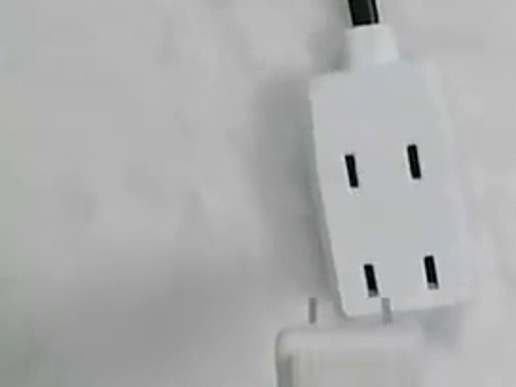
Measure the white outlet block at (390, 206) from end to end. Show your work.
Physical size ~ 5.9 cm
Edges: (360, 27), (409, 311)
Apparent size = sqrt((409 - 360)**2 + (311 - 27)**2) = 288 px
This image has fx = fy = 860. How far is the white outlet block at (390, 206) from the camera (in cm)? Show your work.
Depth = focal length * physical size / apparent size = 860 * 5.9 / 288 = 17.6 cm
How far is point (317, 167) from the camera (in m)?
0.172
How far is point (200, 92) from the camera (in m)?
0.175
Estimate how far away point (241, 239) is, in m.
0.187
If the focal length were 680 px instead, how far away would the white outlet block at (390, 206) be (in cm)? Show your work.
Depth = focal length * physical size / apparent size = 680 * 5.9 / 288 = 13.9 cm
